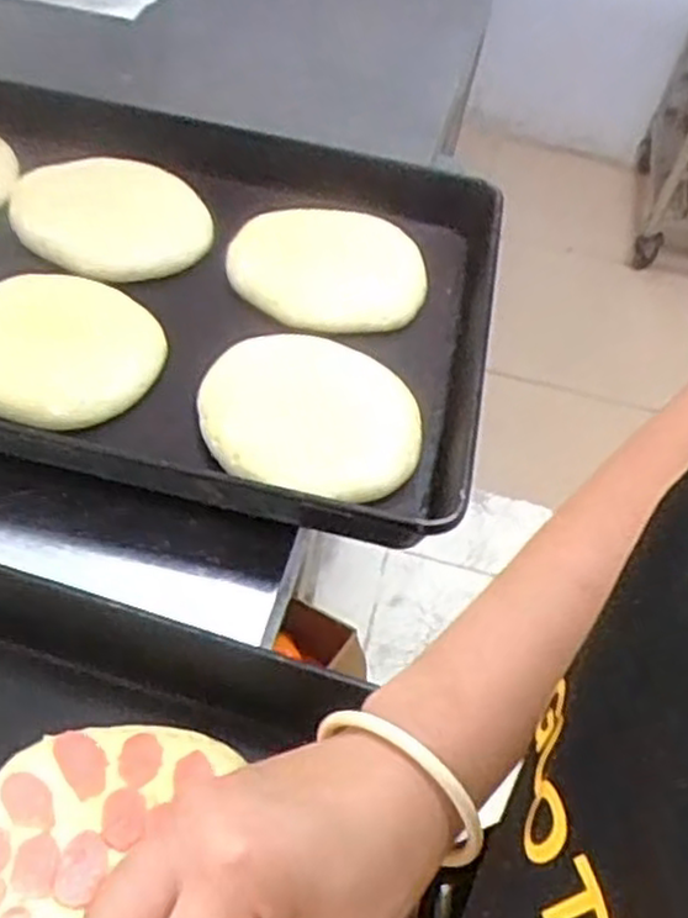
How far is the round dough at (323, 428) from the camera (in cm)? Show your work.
Endpoints: (197, 418), (421, 418)
Real span ≈ 14.4 cm
Span in pixels = 421 − 197 = 224 px
Focal length ≈ 900 px
Depth = focal length × real span / span in pixels = 900 × 14.4 / 224 = 57.9 cm
